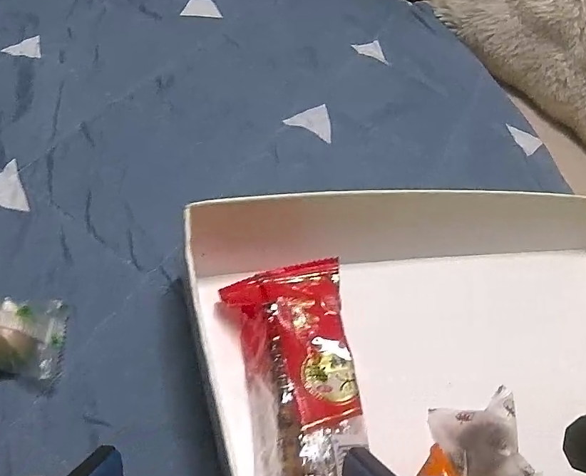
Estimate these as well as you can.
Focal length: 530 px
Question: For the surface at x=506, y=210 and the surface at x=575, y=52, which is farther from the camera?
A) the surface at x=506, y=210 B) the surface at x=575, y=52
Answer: B

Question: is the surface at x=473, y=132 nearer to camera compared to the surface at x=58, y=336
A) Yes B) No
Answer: B

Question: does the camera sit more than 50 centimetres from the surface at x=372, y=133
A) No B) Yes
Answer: A

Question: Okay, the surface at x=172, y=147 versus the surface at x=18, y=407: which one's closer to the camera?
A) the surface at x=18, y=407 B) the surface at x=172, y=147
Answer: A

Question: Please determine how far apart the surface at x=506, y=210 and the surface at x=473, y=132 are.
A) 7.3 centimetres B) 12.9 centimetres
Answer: B

